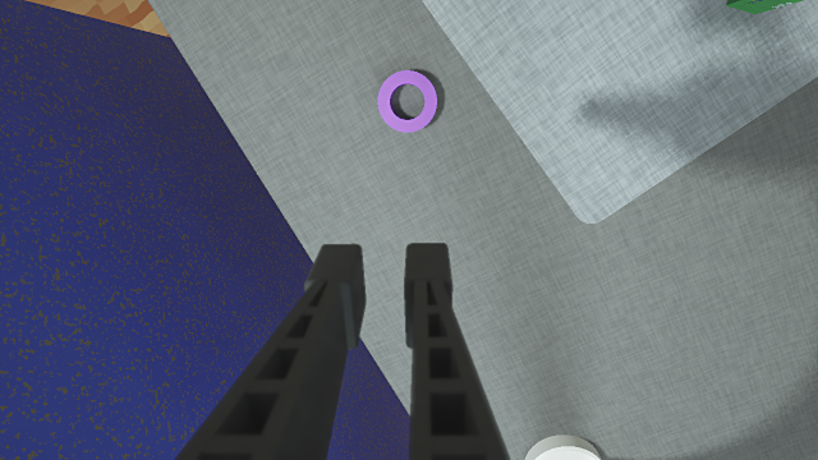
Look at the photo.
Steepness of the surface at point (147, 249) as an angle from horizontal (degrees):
90
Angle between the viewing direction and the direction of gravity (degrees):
16
